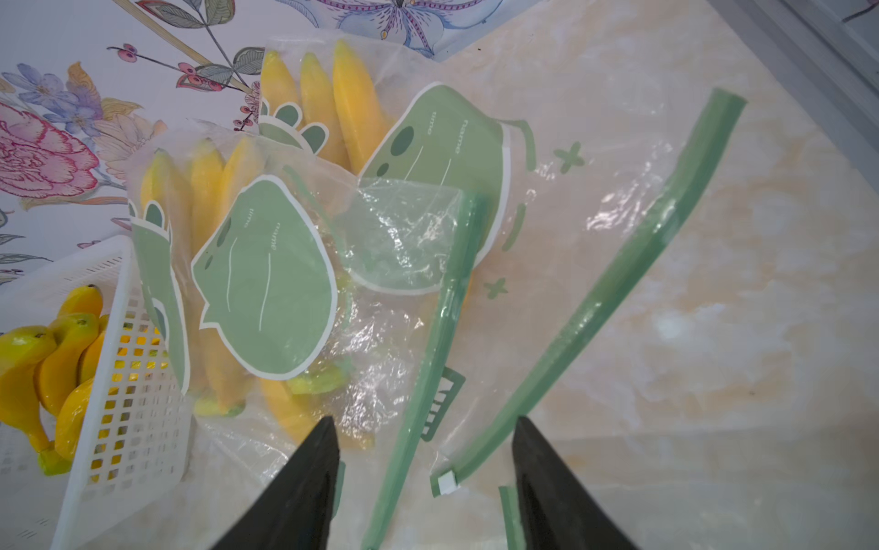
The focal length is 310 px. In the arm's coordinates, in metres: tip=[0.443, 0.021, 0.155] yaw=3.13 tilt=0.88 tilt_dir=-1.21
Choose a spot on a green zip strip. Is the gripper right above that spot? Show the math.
Green zip strip: at (474, 453)
Going straight down, the gripper lands at: (511, 406)
Gap right in the image ~ -0.030 m
Gap up in the image ~ -0.030 m
Image right, in the arm's axes = (cos(yaw), sin(yaw)) = (cos(3.13), sin(3.13)) = (-1.000, 0.012)
Image up, in the arm's axes = (-sin(yaw), cos(yaw)) = (-0.012, -1.000)
Move = gap right * image right + gap up * image up = -0.030 * (-1.000, 0.012) + (-0.030) * (-0.012, -1.000) = (0.030, 0.030) m
New position = tip + move = (0.443, 0.021) + (0.030, 0.030) = (0.473, 0.051) m
Distance to move = sqrt(0.030**2 + 0.030**2) = 0.042 m
Lined up (within 0.02 m)? 0.042 >= 0.02, so no
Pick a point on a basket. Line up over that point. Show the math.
Basket: at (129, 463)
Going straight down, the gripper lands at: (511, 406)
Gap right in the image ~ -0.337 m
Gap up in the image ~ -0.055 m
Image right, in the arm's axes = (cos(yaw), sin(yaw)) = (cos(3.13), sin(3.13)) = (-1.000, 0.012)
Image up, in the arm's axes = (-sin(yaw), cos(yaw)) = (-0.012, -1.000)
Move = gap right * image right + gap up * image up = -0.337 * (-1.000, 0.012) + (-0.055) * (-0.012, -1.000) = (0.338, 0.051) m
New position = tip + move = (0.443, 0.021) + (0.338, 0.051) = (0.781, 0.072) m
Distance to move = sqrt(0.338**2 + 0.051**2) = 0.342 m
Lined up to begin with (within 0.02 m)? 0.342 >= 0.02, so no
